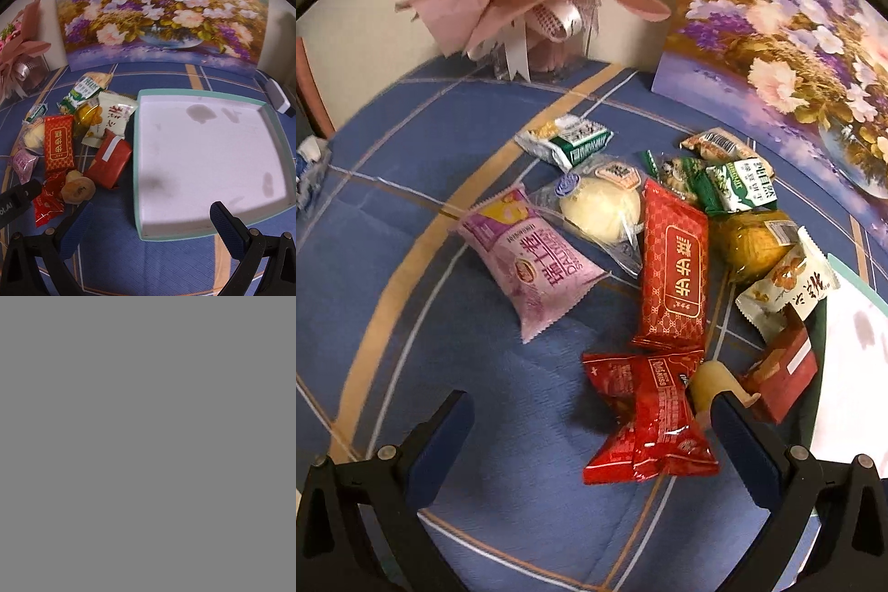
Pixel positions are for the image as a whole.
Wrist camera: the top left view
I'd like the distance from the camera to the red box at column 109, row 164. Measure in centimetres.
~17.2 cm

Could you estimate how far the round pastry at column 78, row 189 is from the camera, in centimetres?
~15.9 cm

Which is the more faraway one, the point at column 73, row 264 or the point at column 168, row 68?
the point at column 168, row 68

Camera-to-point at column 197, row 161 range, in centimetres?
~19.6 cm

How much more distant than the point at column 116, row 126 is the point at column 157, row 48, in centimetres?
~10.7 cm

